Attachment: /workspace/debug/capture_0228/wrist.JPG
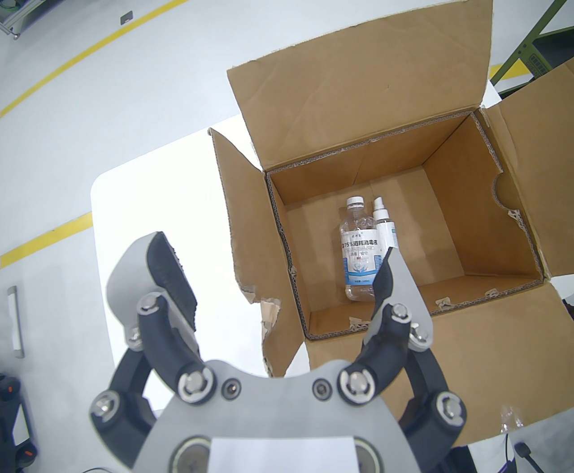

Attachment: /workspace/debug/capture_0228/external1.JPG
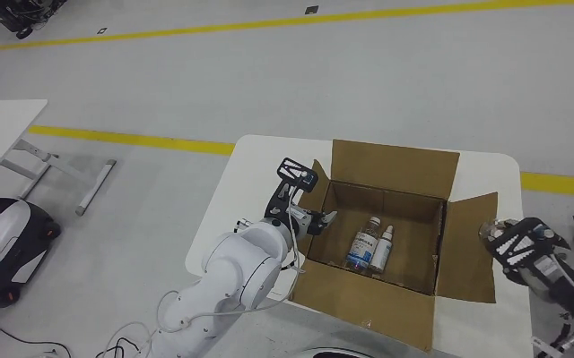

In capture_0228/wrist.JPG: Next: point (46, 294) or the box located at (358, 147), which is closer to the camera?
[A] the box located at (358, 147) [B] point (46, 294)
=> A
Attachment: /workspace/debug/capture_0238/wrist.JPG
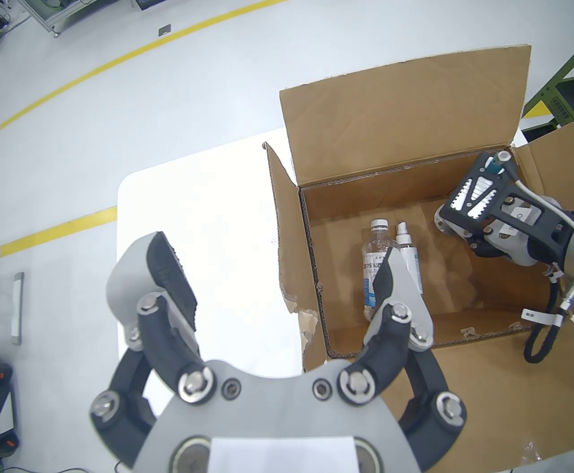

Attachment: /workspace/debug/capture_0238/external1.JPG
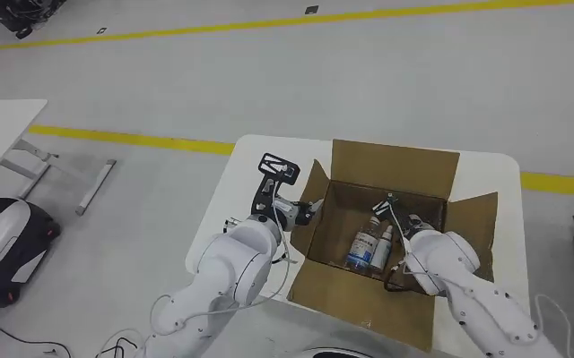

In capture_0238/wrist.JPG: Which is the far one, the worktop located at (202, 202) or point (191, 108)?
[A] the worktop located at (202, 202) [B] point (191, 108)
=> B
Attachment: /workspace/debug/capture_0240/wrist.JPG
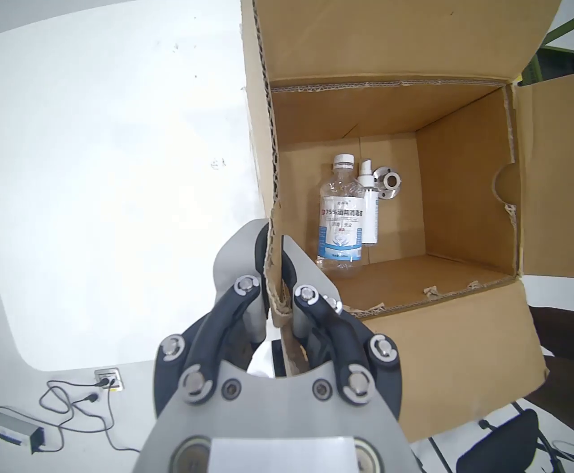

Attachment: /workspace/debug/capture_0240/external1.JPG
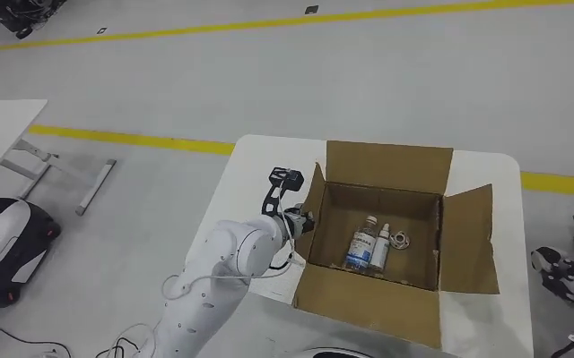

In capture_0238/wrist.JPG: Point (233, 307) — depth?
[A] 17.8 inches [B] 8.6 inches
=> A
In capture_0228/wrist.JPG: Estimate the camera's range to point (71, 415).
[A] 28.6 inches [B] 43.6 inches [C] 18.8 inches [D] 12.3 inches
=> B
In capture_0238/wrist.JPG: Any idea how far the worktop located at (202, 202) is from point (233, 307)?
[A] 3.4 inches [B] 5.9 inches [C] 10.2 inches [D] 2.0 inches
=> C
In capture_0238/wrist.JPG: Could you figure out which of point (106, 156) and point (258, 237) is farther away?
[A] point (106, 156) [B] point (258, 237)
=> A
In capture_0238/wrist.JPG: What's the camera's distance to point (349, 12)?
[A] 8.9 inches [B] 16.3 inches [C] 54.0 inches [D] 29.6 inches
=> C
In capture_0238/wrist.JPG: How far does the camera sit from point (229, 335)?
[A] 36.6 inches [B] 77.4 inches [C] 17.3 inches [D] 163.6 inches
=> C
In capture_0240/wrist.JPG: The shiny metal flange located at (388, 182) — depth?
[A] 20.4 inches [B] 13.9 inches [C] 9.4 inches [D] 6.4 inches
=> B
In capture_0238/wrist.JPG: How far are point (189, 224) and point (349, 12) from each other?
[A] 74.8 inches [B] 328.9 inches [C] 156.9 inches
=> A
